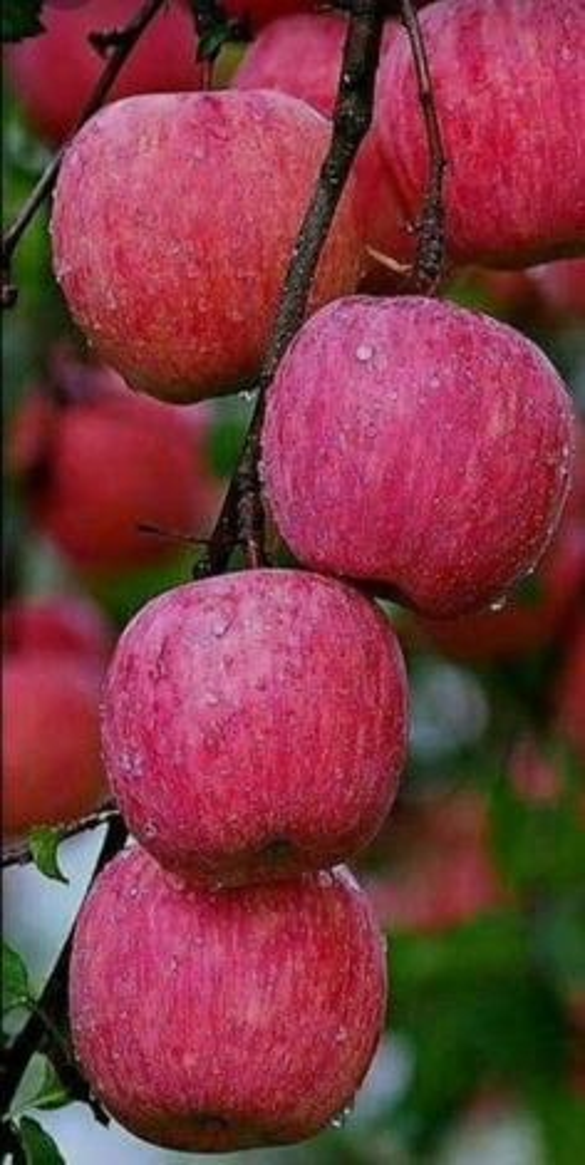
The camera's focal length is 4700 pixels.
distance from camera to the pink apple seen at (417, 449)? About 3.6 feet
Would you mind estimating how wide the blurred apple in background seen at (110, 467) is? About 0.3 feet
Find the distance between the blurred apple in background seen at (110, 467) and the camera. About 6.0 feet
